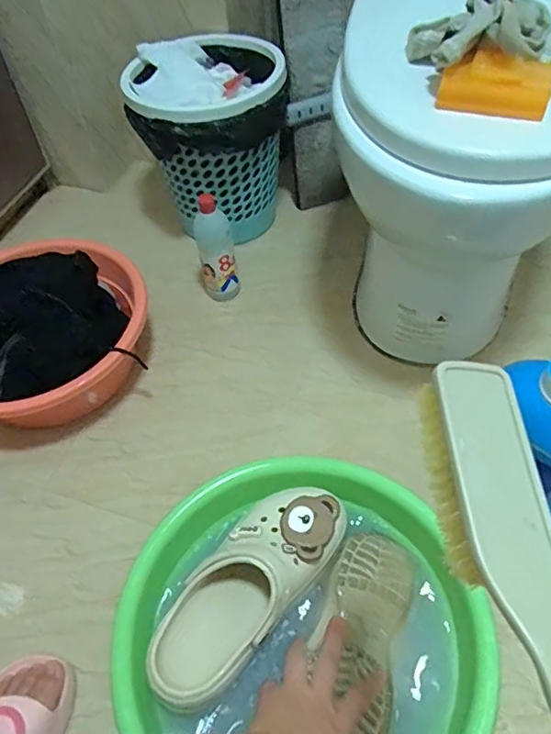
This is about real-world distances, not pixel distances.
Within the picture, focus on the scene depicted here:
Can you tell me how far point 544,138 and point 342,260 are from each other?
0.51m

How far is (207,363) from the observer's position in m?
0.91

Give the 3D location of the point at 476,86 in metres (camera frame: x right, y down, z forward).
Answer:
(0.189, -0.265, 0.519)

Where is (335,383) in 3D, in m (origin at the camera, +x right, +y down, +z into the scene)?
(0.097, 0.026, 0.887)

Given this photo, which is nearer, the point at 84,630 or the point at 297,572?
the point at 297,572

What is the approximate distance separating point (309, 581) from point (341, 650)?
76mm

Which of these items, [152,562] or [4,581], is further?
[4,581]

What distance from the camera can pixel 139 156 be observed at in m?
1.21

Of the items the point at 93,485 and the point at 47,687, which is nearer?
the point at 47,687

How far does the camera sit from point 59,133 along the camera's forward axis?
3.632 feet

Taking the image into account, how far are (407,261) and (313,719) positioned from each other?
56.6cm

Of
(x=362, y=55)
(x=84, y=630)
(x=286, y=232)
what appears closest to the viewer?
(x=362, y=55)

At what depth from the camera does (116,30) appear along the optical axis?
104.4cm

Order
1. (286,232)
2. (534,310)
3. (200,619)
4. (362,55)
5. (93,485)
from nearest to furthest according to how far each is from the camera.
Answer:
(200,619)
(362,55)
(93,485)
(534,310)
(286,232)

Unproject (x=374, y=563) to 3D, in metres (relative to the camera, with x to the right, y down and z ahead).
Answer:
(0.108, 0.215, 0.602)

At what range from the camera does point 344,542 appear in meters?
0.62

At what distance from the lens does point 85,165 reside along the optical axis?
3.855ft

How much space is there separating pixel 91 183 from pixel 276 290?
20.56 inches

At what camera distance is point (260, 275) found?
101.6 centimetres

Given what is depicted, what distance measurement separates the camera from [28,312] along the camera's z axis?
73.9cm

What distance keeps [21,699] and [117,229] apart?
32.17 inches

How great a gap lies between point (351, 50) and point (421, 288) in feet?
1.05

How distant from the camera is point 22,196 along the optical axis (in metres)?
1.12
